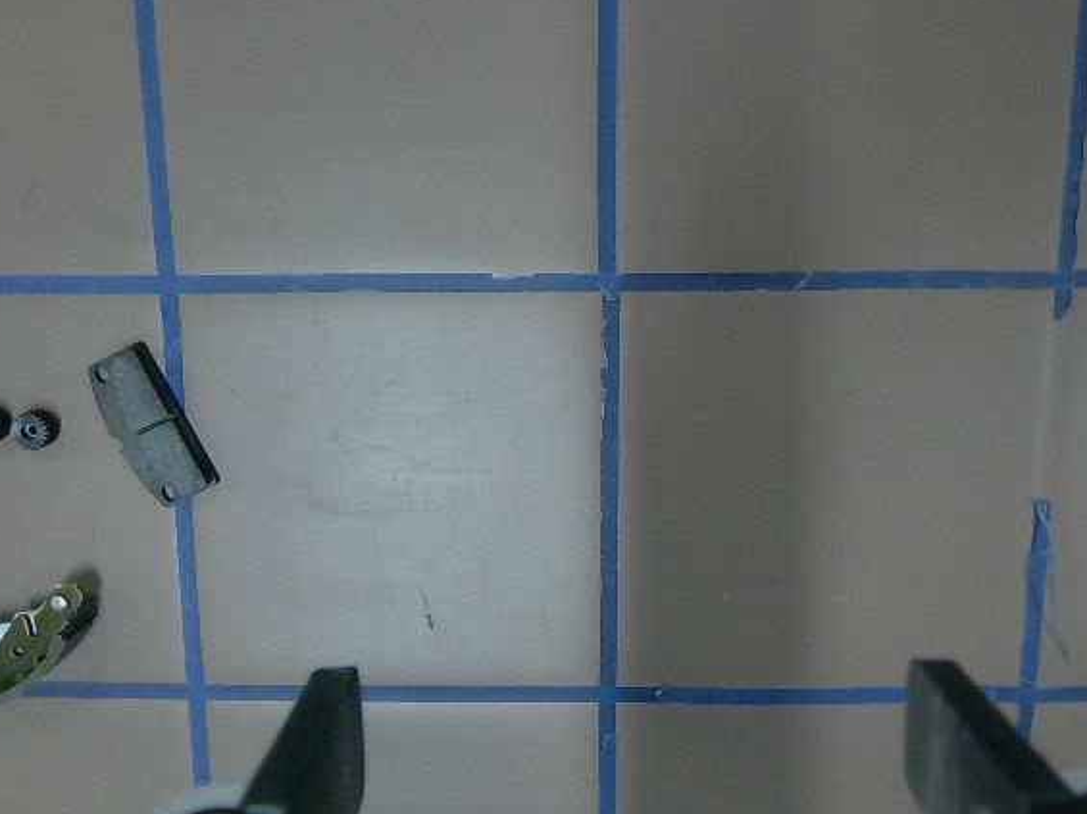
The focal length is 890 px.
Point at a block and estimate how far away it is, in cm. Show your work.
Location: (151, 447)
Endpoints: (110, 356), (190, 499)
Size in the image = sqrt((190 - 110)**2 + (499 - 356)**2) = 164 px
Actual size ~ 8.9 cm
Depth = focal length * actual size / size in the image = 890 * 8.9 / 164 = 48.3 cm
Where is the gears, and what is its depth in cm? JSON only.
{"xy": [6, 426], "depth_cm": 49.9}
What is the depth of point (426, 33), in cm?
46.3
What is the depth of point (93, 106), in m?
0.472
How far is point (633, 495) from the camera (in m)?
0.500
